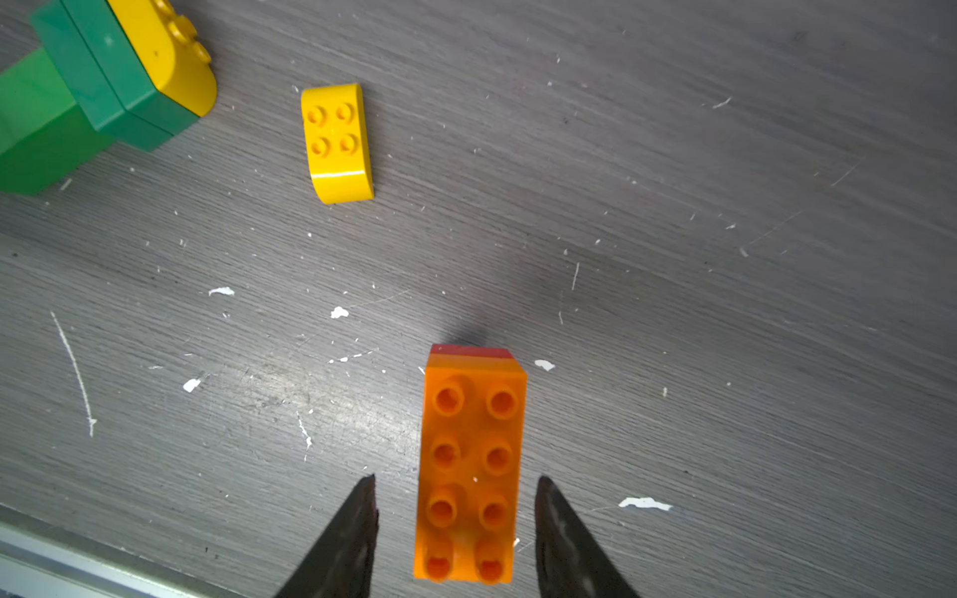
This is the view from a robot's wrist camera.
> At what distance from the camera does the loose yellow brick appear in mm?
187 millimetres
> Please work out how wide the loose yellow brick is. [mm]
33 millimetres
